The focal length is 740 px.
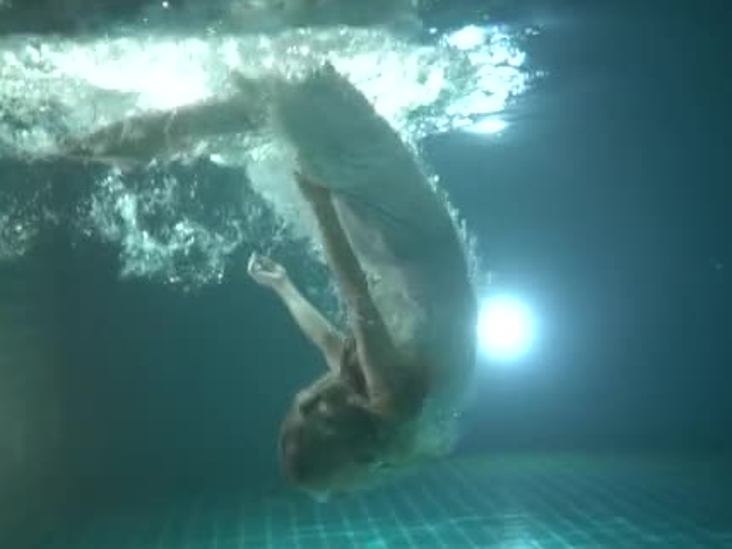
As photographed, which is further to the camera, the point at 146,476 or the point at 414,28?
the point at 146,476

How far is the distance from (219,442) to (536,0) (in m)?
13.2

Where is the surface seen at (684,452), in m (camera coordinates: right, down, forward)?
(7.23, 4.05, 17.45)

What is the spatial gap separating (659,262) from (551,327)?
349cm

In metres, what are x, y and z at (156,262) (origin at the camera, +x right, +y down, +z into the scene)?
(-5.66, -0.32, 19.71)

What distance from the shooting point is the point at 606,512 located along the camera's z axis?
11.2 metres

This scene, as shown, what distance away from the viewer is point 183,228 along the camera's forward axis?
71.7 feet

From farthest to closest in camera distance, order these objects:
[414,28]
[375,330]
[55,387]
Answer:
[55,387] > [414,28] > [375,330]

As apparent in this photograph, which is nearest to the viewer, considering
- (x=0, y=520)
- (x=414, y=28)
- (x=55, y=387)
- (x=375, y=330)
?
(x=375, y=330)

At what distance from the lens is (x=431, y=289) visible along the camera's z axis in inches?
206

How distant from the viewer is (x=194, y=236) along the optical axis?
2151cm

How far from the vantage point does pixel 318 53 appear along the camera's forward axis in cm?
901

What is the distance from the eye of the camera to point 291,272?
2241 centimetres

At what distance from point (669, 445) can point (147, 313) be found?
1322 centimetres

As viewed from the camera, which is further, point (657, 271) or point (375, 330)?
point (657, 271)

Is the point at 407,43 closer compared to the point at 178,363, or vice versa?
the point at 407,43

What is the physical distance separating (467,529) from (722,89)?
35.6ft

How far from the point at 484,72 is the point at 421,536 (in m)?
7.08

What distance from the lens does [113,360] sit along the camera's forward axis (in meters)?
18.1

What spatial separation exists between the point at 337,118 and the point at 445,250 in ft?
3.98

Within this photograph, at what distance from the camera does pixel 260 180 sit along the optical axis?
13833 mm

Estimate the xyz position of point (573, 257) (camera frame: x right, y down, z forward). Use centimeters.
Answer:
(570, -47, 2092)

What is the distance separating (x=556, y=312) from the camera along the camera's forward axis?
20547 millimetres
